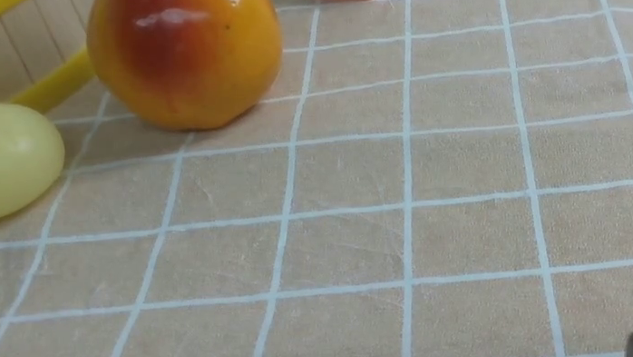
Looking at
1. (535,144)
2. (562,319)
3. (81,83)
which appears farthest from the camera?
(81,83)

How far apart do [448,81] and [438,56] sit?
0.02 metres

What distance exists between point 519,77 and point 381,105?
62 millimetres

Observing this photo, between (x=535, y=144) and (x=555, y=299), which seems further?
(x=535, y=144)

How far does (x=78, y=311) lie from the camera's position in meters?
0.31

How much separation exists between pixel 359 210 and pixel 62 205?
128 mm

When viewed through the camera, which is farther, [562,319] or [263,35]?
[263,35]

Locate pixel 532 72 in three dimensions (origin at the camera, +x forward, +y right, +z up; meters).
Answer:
(0.357, 0.096, 0.047)

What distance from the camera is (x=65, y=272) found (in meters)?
0.33

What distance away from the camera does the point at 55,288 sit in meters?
0.32

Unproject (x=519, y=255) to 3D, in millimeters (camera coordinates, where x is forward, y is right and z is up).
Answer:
(281, 71, -27)

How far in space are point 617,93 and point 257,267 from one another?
0.540ft

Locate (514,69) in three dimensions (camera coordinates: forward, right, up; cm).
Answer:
(36.1, 8.8, 4.9)

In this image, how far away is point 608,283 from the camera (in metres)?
0.26

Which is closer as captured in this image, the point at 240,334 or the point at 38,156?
the point at 240,334

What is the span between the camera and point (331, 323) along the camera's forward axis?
278mm

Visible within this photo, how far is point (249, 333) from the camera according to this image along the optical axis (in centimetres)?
28.3

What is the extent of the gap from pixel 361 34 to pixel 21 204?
17.3cm

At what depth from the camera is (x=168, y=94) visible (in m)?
0.34

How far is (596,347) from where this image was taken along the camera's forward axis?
24.7 centimetres

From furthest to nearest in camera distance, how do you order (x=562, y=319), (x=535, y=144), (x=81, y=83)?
(x=81, y=83) → (x=535, y=144) → (x=562, y=319)

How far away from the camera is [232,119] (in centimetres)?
37.0

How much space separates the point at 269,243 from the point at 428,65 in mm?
122
